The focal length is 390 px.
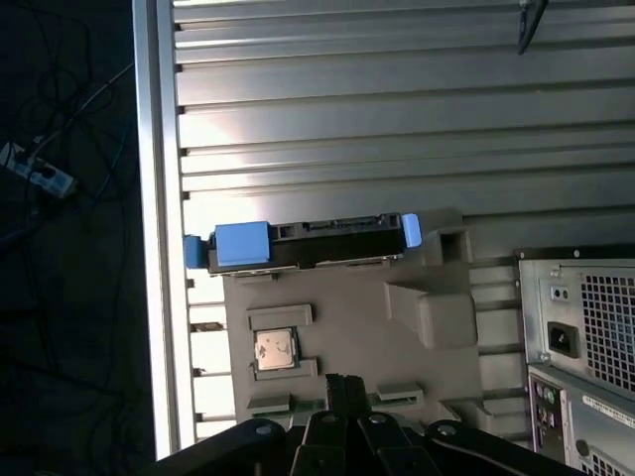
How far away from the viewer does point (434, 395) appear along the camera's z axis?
345 mm

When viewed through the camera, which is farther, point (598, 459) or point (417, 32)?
point (417, 32)

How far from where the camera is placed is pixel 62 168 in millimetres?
1161

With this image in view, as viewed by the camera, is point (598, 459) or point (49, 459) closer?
point (598, 459)

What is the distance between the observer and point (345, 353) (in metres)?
0.345

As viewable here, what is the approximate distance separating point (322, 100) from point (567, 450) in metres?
0.349

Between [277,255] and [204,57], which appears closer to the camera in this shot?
[277,255]

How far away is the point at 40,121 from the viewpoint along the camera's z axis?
1.163m

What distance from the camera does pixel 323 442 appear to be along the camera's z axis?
0.098m

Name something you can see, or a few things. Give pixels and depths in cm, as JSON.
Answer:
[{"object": "grey fixture tray", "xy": [346, 308], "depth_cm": 34.6}, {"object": "processor chip", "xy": [275, 348], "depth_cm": 33.5}, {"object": "disk", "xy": [317, 243], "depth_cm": 20.0}]

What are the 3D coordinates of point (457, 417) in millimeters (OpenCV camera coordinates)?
(112, 140, 312)

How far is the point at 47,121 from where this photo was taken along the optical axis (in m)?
1.164

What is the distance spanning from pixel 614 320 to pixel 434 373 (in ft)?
0.473

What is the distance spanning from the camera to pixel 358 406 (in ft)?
0.417

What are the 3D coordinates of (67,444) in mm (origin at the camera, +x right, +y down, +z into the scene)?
(-731, 591, 1136)

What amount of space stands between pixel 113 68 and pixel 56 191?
0.410 metres

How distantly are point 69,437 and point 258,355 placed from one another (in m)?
1.151

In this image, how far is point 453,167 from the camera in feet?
1.184
